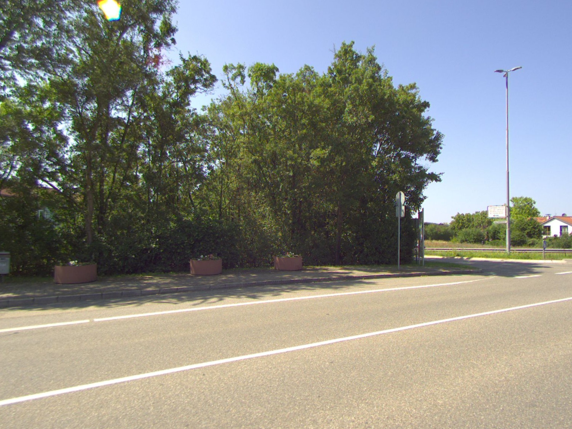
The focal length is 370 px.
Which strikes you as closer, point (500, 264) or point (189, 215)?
point (189, 215)

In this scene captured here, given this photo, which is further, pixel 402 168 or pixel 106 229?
pixel 402 168

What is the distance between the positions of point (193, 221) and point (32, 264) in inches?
255

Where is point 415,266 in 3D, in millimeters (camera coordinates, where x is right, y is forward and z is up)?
(5695, 16489, -2195)

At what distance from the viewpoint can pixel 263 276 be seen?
12386 millimetres

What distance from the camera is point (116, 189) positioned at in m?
14.2

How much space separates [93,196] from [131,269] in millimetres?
3204

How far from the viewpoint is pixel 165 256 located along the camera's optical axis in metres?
14.1

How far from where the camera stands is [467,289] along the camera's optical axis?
9.95 metres

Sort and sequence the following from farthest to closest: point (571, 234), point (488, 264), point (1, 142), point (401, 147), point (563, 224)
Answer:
point (563, 224) → point (571, 234) → point (401, 147) → point (488, 264) → point (1, 142)

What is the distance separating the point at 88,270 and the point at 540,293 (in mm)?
12607

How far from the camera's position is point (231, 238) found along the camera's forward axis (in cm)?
1582

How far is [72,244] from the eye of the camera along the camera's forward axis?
14653mm

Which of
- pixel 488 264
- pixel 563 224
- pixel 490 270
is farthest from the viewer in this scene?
pixel 563 224

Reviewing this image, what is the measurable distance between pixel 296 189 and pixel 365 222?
13.6 feet

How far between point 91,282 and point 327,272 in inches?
313

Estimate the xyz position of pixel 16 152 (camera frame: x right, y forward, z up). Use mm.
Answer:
(-9063, 11930, 2002)

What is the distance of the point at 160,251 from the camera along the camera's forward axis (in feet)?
45.5

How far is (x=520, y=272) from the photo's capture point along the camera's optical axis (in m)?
15.0

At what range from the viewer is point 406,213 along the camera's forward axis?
20.9 metres

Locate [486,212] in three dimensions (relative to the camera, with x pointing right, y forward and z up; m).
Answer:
(14.79, 27.88, 0.12)

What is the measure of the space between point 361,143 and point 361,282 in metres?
12.0
